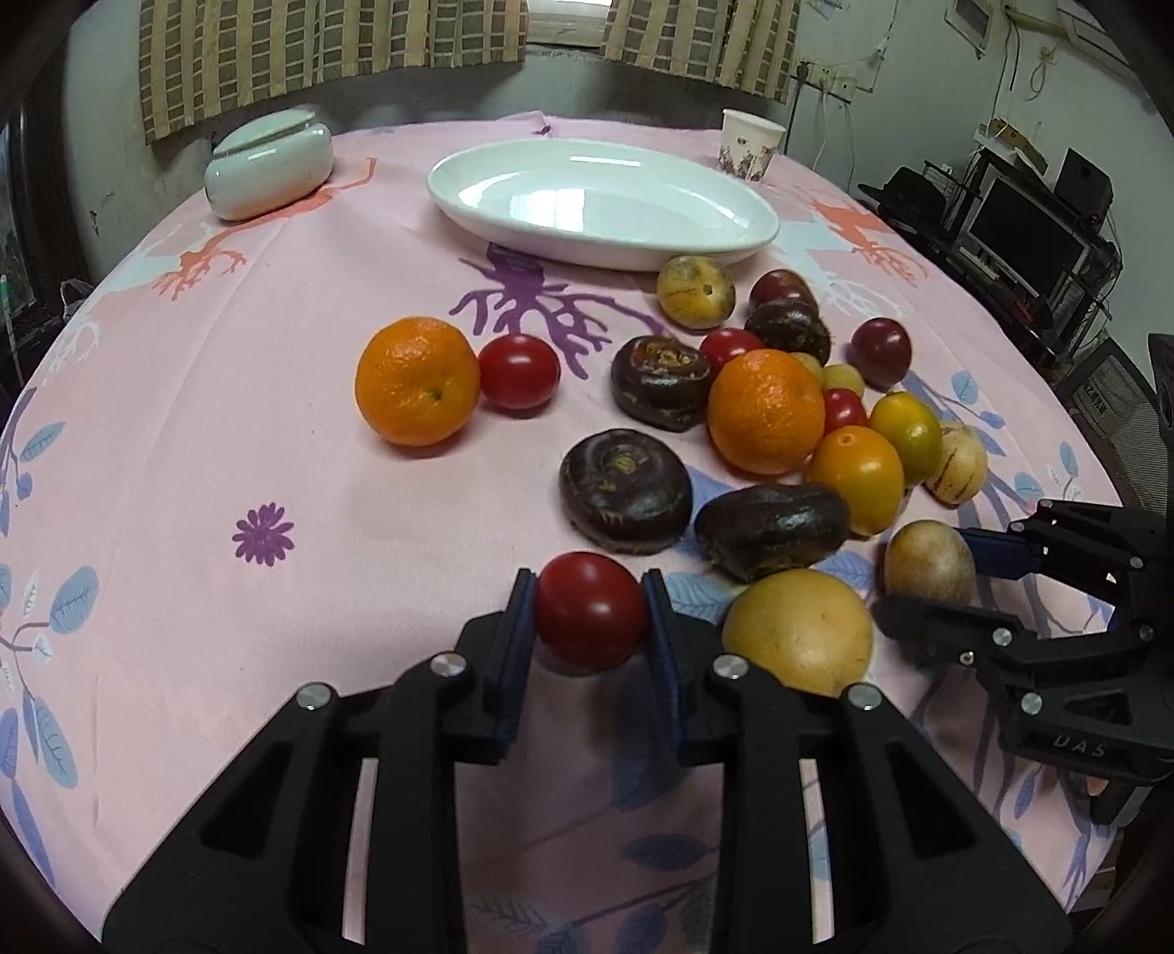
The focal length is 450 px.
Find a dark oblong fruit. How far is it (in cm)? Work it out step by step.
Location: (625, 492)
Edge pixels: (560, 491), (691, 491)
Apparent size = 691 - 560 = 131 px
Real size ≈ 4.1 cm
Depth = focal length · real size / apparent size = 450 · 4.1 / 131 = 14.1 cm
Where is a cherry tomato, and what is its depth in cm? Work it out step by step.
Location: (519, 365)
Edge pixels: (516, 335), (523, 409)
Apparent size = √((523 - 516)² + (409 - 335)²) = 74 px
Real size ≈ 2.8 cm
Depth = focal length · real size / apparent size = 450 · 2.8 / 74 = 17.0 cm
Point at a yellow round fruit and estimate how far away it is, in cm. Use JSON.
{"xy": [800, 624], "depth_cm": 10.2}
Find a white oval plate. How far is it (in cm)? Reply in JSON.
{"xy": [569, 200], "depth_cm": 30.4}
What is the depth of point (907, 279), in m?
0.320
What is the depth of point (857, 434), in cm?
14.5
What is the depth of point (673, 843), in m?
0.086
